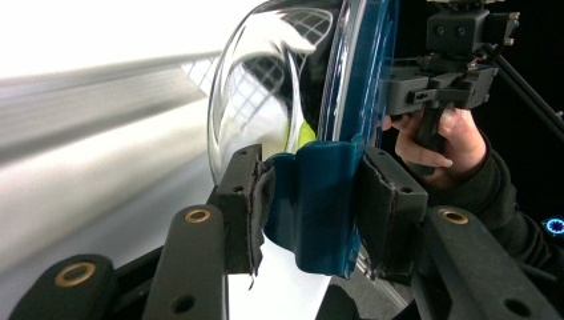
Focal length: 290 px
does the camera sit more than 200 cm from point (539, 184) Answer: no
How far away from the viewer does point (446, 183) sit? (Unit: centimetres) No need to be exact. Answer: around 31 cm
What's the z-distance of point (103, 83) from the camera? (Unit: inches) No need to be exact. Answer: around 14 in
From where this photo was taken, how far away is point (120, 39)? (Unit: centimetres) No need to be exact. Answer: around 42 cm
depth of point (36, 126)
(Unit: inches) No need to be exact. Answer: around 11 in
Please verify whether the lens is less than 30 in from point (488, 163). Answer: yes
